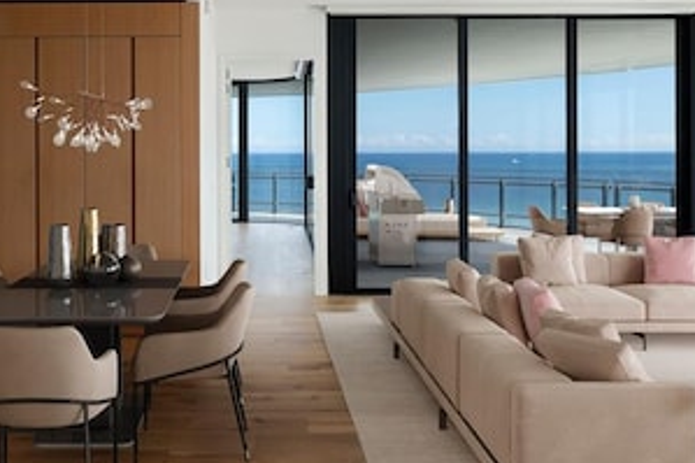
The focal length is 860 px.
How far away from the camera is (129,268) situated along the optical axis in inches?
189

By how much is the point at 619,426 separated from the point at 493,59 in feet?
19.5

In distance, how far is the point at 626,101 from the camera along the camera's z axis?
28.4ft

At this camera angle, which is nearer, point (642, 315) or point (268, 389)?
point (268, 389)

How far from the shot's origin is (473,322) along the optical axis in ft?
13.9

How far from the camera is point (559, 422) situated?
10.00ft

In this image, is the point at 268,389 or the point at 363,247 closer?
the point at 268,389

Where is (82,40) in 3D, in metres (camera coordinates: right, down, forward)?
(-2.05, -1.47, 6.36)

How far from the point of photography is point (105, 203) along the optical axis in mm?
6497

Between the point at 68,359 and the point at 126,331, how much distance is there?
3.50 metres

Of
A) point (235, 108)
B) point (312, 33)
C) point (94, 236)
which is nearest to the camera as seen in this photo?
point (94, 236)

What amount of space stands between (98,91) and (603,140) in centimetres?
493

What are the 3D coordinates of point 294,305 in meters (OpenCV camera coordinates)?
(-0.50, 0.66, 7.85)

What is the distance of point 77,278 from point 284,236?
8.11 m

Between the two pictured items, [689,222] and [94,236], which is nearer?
[94,236]

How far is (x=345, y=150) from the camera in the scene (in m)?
8.38

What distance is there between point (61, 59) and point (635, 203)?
5.60 m

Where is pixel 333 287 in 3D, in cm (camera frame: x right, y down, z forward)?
(-16, 53, 849)

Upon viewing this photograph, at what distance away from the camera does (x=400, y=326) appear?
5626 millimetres

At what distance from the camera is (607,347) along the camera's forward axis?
323cm

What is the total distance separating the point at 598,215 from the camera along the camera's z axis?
865 centimetres

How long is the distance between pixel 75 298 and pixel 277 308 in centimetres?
360

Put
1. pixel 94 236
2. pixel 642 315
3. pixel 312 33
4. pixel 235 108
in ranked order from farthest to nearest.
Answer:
pixel 235 108
pixel 312 33
pixel 642 315
pixel 94 236
